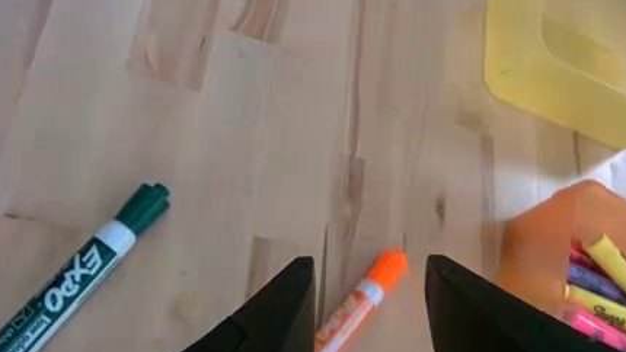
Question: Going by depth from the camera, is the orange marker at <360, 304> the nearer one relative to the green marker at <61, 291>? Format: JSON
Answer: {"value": false}

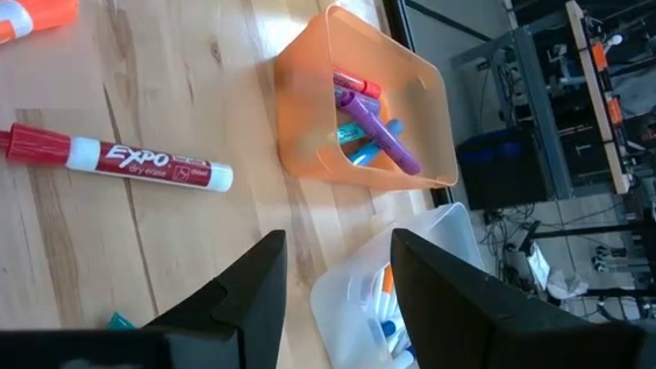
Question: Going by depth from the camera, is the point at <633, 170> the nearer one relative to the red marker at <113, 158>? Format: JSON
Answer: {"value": false}

